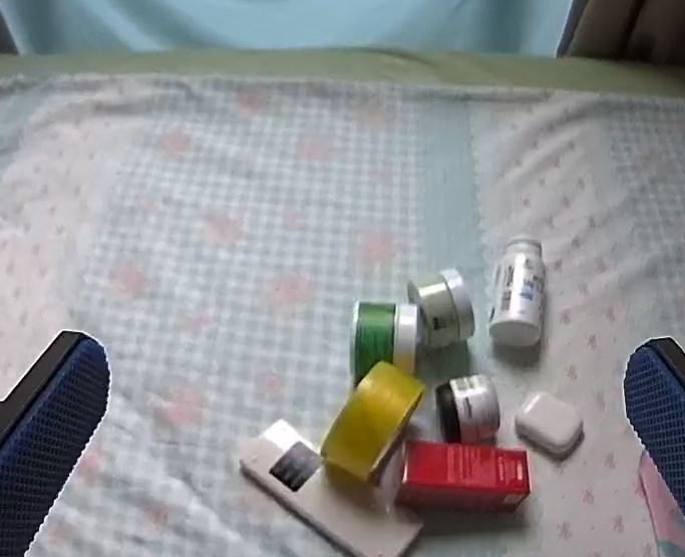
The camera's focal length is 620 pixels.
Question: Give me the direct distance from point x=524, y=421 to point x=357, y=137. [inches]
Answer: 15.9 in

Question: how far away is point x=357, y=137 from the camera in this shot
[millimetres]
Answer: 751 mm

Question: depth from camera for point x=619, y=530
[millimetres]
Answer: 470 mm

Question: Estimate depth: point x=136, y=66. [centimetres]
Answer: 84.7 cm

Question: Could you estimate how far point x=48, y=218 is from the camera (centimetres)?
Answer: 68.8 cm

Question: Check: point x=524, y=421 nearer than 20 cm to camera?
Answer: nope

